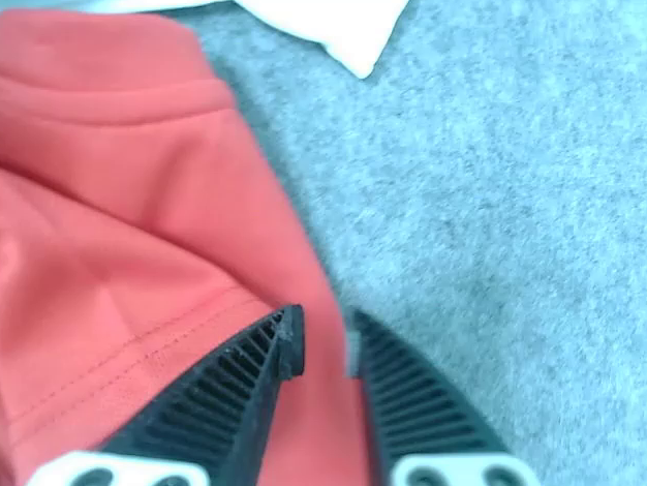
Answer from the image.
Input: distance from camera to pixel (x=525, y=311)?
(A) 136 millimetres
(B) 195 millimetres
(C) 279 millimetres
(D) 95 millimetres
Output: B
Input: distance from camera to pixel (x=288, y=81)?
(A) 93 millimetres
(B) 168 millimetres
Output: B
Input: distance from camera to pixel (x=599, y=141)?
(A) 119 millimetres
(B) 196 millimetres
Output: B
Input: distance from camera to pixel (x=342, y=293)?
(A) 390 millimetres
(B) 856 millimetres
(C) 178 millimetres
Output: C
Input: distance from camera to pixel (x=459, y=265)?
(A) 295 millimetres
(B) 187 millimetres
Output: B
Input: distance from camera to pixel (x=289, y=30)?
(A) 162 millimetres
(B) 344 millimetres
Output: A
